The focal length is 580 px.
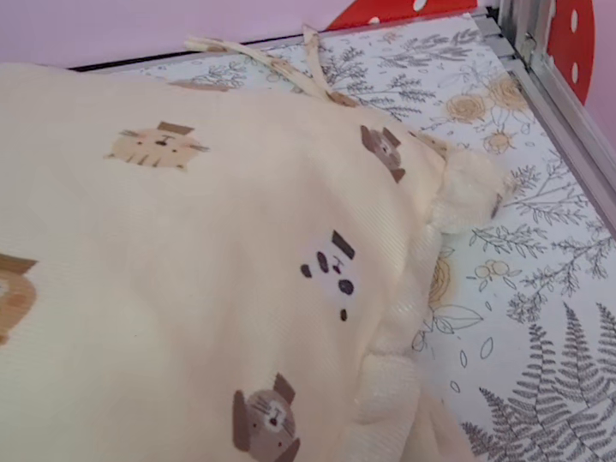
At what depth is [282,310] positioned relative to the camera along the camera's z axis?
0.676 ft

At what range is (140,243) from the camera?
19.8cm

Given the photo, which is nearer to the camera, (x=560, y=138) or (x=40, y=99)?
(x=40, y=99)

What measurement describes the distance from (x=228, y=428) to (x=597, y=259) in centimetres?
23.2

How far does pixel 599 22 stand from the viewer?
1.326 feet

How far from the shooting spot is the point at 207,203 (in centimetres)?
21.7

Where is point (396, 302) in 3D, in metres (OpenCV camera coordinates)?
(0.040, 0.030, 0.255)

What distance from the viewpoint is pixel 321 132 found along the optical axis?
26.7cm

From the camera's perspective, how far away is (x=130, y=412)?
0.161 m

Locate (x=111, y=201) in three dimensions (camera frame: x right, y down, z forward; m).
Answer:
(-0.060, -0.008, 0.211)

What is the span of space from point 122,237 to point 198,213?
0.083ft

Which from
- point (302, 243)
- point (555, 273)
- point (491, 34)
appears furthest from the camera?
point (491, 34)

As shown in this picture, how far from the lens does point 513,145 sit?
1.242 ft

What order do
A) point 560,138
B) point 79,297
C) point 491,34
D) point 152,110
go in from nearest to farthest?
1. point 79,297
2. point 152,110
3. point 560,138
4. point 491,34

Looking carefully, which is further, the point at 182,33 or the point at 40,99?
the point at 182,33

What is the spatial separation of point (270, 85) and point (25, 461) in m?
0.338

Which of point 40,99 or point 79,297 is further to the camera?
point 40,99

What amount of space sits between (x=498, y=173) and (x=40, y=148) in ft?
0.771

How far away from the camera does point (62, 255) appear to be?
190 millimetres

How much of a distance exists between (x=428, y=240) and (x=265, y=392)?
0.130 meters

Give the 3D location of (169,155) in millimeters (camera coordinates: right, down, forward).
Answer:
(-47, -24, 232)

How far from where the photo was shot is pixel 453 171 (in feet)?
1.073

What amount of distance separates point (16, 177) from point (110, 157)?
0.093 ft
